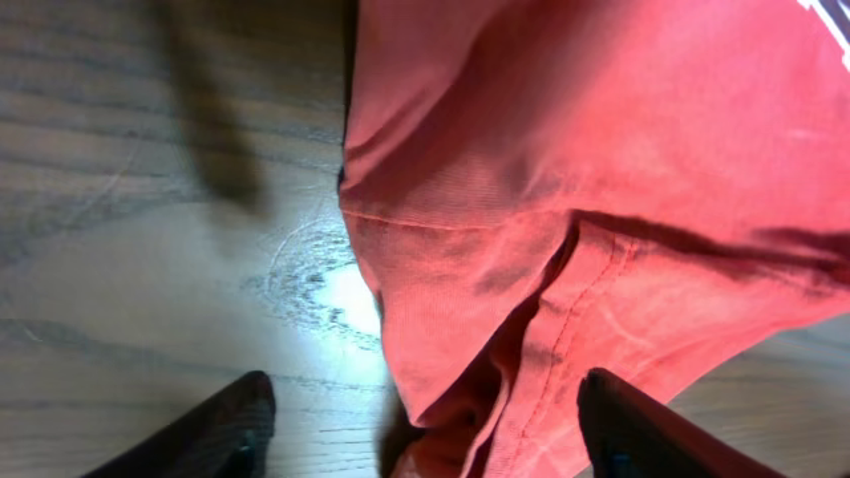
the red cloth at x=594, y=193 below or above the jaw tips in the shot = Above.
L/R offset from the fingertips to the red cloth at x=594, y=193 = 55 millimeters right.
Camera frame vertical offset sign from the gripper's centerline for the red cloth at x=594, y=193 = Up.
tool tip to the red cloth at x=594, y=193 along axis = 62 millimeters.
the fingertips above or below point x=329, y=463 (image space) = Above.
